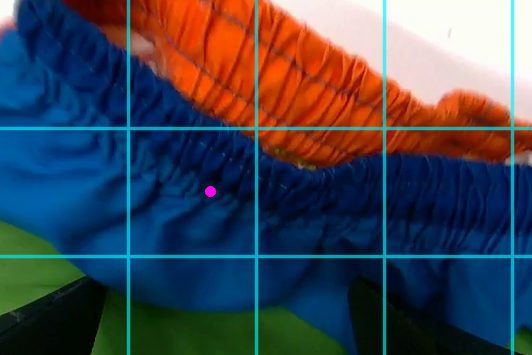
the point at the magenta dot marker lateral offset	Left by 3 mm.
